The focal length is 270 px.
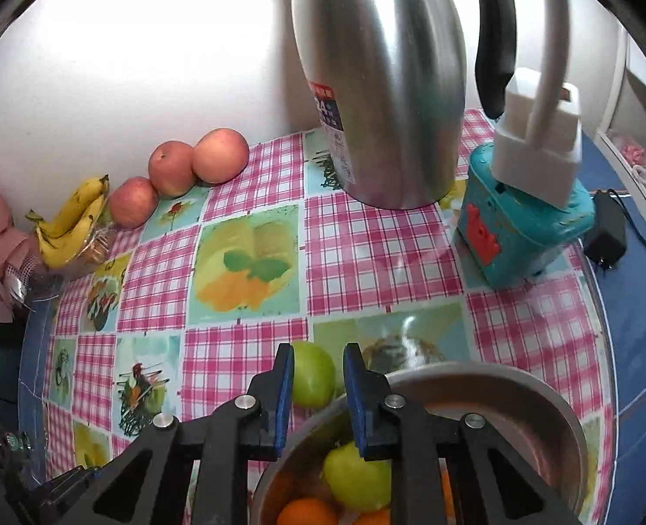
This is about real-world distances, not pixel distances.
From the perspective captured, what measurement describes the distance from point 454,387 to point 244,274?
19.4 centimetres

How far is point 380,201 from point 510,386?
18.4 cm

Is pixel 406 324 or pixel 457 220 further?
pixel 457 220

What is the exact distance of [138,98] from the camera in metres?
0.248

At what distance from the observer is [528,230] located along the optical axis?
113 millimetres

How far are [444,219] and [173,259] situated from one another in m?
0.286

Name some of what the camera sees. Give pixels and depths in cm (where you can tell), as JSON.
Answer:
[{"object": "black adapter", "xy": [607, 236]}, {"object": "oval green fruit", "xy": [312, 380], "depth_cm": 14.4}]

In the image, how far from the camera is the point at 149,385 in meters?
0.208

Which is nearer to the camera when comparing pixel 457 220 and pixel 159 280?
pixel 457 220

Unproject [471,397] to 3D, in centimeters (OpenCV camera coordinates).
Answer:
(9.7, 8.5, 13.7)

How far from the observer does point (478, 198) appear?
0.492 ft

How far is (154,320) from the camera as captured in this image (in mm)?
242

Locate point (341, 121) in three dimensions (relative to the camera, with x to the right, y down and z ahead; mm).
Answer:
(14, -103, 176)

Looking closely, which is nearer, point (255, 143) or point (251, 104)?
point (251, 104)

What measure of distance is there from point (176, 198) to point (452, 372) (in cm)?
39.1

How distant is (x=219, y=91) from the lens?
272mm

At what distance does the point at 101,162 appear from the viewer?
0.310 meters

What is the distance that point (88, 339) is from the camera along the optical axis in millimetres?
260
